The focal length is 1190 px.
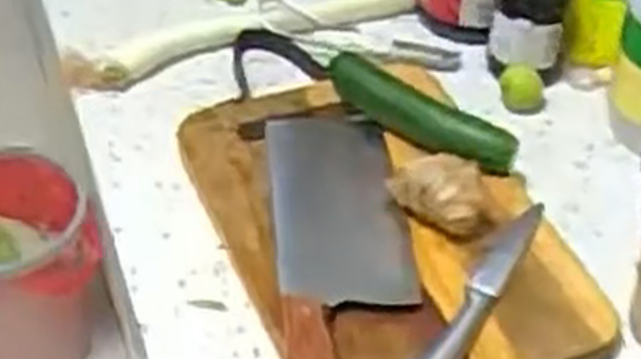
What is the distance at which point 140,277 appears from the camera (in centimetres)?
76.5

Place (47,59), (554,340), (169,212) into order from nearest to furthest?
(554,340)
(169,212)
(47,59)

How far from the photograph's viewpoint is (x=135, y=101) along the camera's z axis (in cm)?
88.8

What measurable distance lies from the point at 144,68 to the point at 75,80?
56mm

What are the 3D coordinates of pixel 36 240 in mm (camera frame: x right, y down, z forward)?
(-380, 81, 1610)

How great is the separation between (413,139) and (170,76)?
198 millimetres

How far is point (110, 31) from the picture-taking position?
3.207 ft

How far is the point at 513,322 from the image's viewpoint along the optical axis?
0.718 metres

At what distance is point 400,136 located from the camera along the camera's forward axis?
843 mm

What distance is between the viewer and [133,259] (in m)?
0.778

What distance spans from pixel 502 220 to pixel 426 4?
244 mm

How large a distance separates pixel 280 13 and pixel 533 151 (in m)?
0.238

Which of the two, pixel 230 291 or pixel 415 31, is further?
pixel 415 31

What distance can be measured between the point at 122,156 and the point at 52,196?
826 millimetres

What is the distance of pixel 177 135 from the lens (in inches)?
33.70

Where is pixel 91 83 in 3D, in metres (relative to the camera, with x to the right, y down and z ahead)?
(-0.174, -0.073, 0.918)

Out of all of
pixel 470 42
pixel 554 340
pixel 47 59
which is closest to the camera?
pixel 554 340

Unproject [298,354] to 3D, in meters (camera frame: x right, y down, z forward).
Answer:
(-0.012, 0.100, 0.680)

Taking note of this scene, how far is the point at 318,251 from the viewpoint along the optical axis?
1.020 m

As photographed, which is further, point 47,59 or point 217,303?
point 47,59

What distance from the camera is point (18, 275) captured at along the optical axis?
153.2cm

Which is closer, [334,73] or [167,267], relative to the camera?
[167,267]

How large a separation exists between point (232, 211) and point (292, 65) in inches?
6.60
